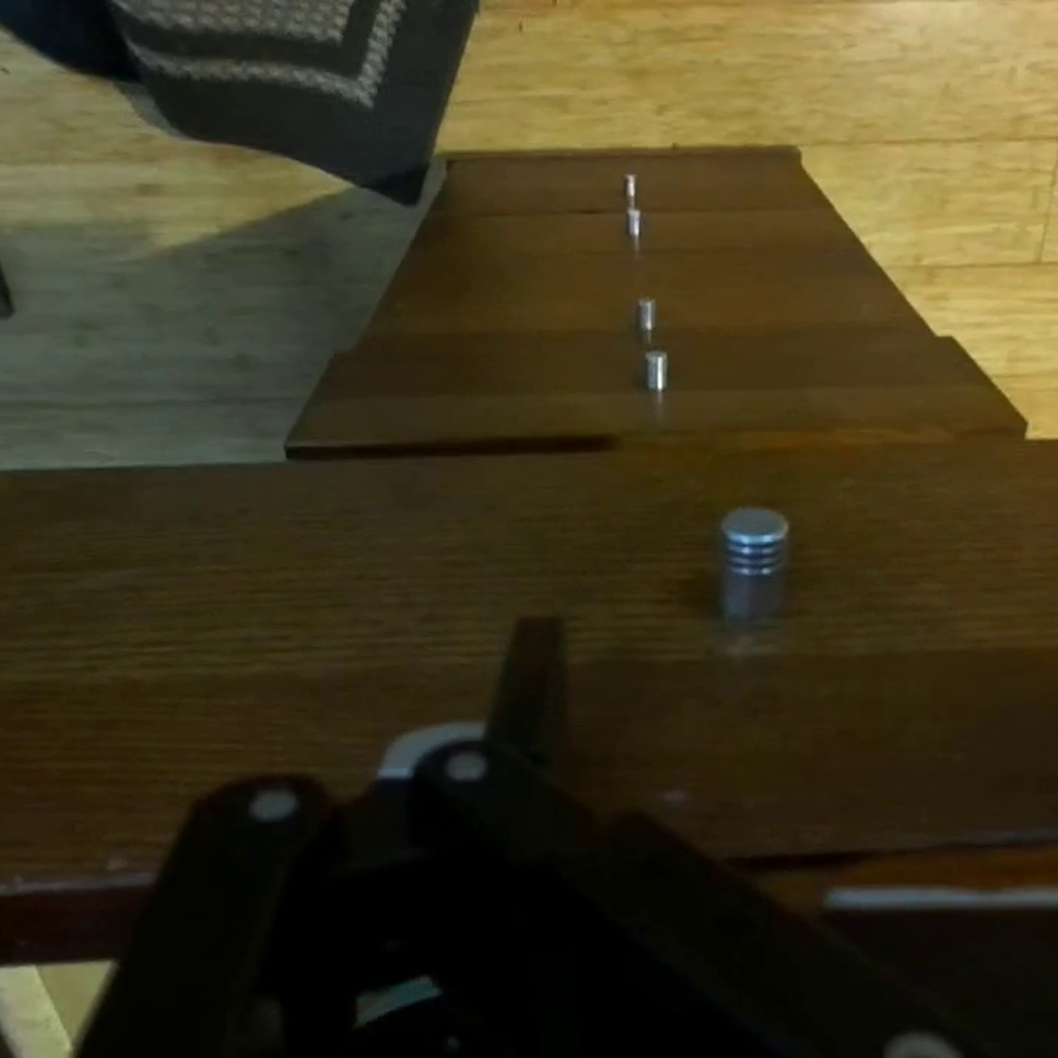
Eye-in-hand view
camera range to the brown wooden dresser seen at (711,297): 27.3 in.
